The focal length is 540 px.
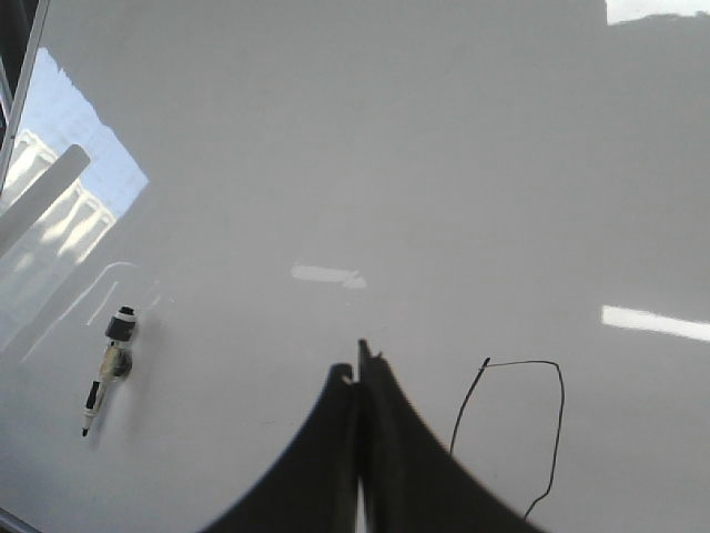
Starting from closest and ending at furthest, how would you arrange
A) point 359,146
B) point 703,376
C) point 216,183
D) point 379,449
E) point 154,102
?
point 379,449
point 703,376
point 359,146
point 216,183
point 154,102

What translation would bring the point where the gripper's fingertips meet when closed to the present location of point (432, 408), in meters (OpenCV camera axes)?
(0.061, 0.091, 0.319)

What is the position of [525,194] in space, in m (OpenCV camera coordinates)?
(0.138, -0.047, 0.436)

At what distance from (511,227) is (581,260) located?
58 mm

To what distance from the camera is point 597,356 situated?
15.30 inches

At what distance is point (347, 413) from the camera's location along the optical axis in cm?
9.0

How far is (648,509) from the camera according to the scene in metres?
0.356

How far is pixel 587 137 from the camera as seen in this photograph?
1.388 feet

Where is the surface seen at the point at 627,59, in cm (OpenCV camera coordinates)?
(21.1, -14.8, 42.1)

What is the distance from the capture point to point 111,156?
2.221 feet

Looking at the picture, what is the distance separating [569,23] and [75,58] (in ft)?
2.086

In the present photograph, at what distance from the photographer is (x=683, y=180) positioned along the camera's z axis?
387 millimetres

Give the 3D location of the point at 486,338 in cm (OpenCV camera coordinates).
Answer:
(10.5, 6.6, 42.7)

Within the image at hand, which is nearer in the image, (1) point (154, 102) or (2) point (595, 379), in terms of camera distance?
(2) point (595, 379)

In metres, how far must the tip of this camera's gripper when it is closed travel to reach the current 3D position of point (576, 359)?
0.323

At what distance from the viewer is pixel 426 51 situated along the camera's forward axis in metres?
0.504

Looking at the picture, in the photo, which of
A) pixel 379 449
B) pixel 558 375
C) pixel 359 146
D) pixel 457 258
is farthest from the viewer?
pixel 359 146

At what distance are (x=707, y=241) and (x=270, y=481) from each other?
393mm

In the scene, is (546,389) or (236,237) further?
(236,237)

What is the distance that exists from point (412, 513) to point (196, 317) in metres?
0.531

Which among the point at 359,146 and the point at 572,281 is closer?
the point at 572,281

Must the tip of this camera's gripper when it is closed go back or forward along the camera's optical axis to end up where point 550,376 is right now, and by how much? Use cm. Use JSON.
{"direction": "forward", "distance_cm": 28.3}

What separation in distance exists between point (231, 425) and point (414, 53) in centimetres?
38.9

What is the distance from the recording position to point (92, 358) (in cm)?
62.4

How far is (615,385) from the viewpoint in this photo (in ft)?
1.246

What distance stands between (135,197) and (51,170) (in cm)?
17.0

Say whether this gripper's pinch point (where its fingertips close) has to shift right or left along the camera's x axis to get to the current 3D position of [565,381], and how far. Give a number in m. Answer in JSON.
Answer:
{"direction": "right", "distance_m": 0.151}
